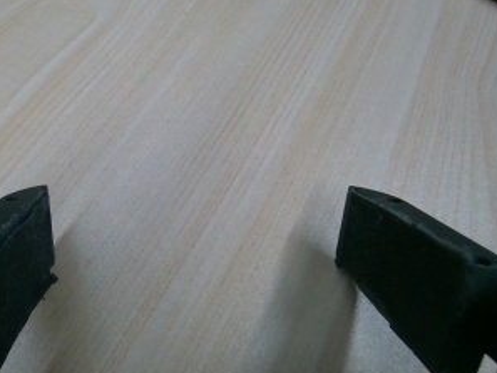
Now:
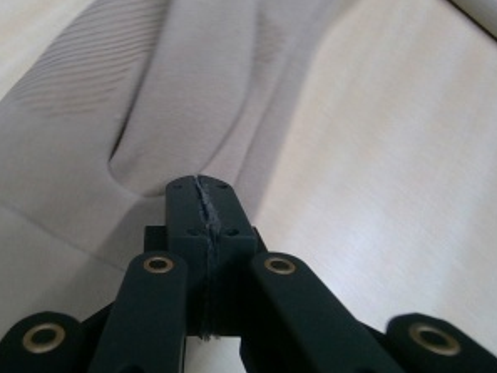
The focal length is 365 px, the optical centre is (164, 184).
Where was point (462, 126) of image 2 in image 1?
[324, 1]
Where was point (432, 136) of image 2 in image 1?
[293, 12]
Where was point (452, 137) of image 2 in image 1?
[313, 11]
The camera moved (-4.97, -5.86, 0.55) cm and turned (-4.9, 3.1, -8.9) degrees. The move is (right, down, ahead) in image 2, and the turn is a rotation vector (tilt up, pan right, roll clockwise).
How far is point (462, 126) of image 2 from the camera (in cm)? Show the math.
Match in image 1: (324, 1)
Lens distortion: small
With the camera's turn undone = (324, 1) rotated by (4.9, -3.1, 8.9) degrees = (337, -8)
Parallax in y = -8 - 126 = -134 px
Pixels from centre = -8 - 184 = -192 px
Depth = (focal length · move down - pixels from centre · move ahead) / parallax = (365 · (-5.86) - (-192) · 0.55) / (-134) = (-2138.9 - (-105.6)) / (-134) = -2033.3 / (-134) = 15.2 cm
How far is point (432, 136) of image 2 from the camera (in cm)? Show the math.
Match in image 1: (293, 12)
Lens distortion: small
With the camera's turn undone = (293, 12) rotated by (4.9, -3.1, 8.9) degrees = (304, -2)
Parallax in y = -2 - 136 = -138 px
Pixels from centre = -2 - 184 = -186 px
Depth = (focal length · move down - pixels from centre · move ahead) / parallax = (365 · (-5.86) - (-186) · 0.55) / (-138) = (-2138.9 - (-102.3)) / (-138) = -2036.6 / (-138) = 14.8 cm
